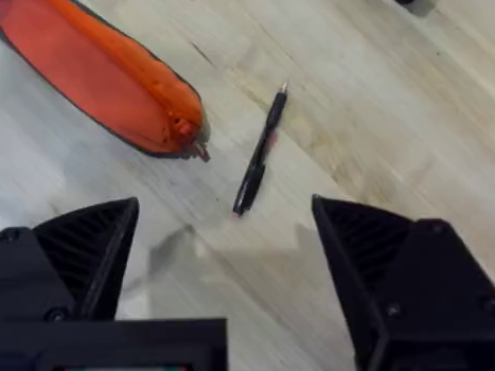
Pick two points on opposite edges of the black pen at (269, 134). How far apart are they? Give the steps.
Real size ≈ 13.4 cm
Edge pixels: (238, 215), (287, 89)
Size in the image = √((287 - 238)² + (215 - 89)²) = 135 px
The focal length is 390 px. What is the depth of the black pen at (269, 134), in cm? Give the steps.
Distance from the camera = focal length × real size / size in the image = 390 × 13.4 / 135 = 38.7 cm
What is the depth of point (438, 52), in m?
0.405
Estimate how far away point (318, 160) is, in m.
0.382
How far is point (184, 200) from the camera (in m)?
0.372
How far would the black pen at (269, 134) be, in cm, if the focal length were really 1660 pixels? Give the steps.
Distance from the camera = focal length × real size / size in the image = 1660 × 13.4 / 135 = 164.8 cm
